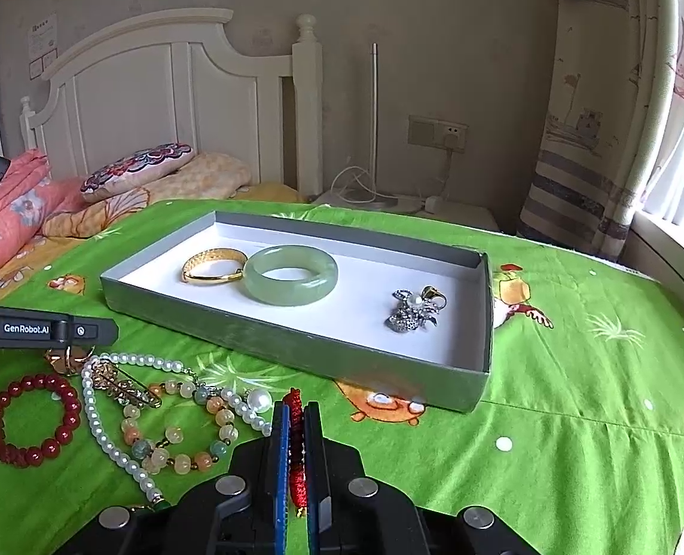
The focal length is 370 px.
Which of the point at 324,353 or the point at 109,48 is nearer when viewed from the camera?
the point at 324,353

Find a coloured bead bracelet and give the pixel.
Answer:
[179,431]

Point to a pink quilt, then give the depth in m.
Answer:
(12, 198), 0.776 m

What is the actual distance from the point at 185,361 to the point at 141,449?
0.08 metres

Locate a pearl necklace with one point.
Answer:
[112,431]

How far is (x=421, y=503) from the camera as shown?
145 mm

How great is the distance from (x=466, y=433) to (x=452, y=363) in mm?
55

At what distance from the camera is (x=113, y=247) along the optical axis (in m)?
0.38

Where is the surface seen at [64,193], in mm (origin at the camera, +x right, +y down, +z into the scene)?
(-967, -341, 1021)

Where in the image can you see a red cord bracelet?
[293, 442]

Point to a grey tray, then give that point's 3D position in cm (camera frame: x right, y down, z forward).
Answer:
[292,341], at (-2.8, 3.7, 20.9)

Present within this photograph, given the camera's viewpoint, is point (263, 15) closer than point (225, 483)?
No

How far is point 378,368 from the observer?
198 millimetres

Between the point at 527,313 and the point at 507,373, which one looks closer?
the point at 507,373

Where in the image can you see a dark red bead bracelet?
(33, 419)

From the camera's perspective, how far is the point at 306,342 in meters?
0.21

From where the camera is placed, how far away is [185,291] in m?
0.29

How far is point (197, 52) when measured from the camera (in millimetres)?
1001

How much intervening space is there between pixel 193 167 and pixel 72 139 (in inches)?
33.29

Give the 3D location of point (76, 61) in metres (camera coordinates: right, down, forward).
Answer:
(-1.060, -0.978, 1.057)

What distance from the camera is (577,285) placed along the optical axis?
0.35 meters

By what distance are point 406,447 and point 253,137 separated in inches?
44.55

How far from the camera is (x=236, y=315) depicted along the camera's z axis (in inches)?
8.47
